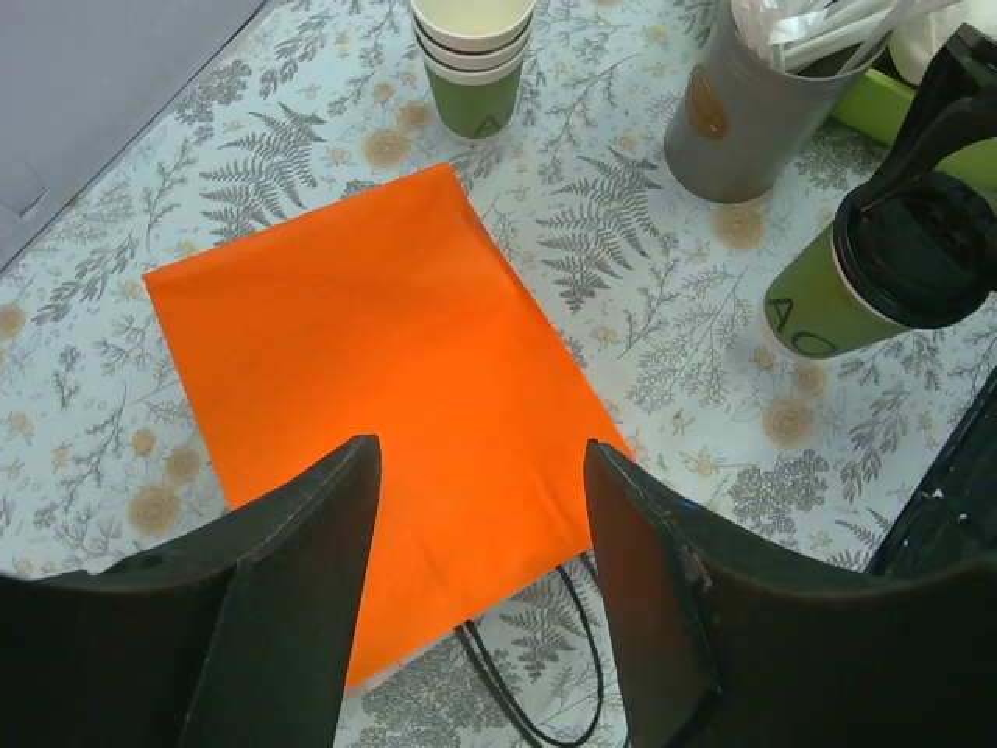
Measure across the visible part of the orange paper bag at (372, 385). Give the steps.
True size ≈ 25.7 cm
Edges: (275, 228), (504, 597)
Size in the image = √((504 - 275)² + (597 - 228)²) = 434 px
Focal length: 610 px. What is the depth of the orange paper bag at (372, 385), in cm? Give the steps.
Depth = focal length · true size / size in the image = 610 · 25.7 / 434 = 36.1 cm
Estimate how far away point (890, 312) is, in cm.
32.2
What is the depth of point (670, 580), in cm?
8.1
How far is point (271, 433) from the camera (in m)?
0.341
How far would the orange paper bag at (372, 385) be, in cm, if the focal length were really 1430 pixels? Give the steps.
Depth = focal length · true size / size in the image = 1430 · 25.7 / 434 = 84.7 cm
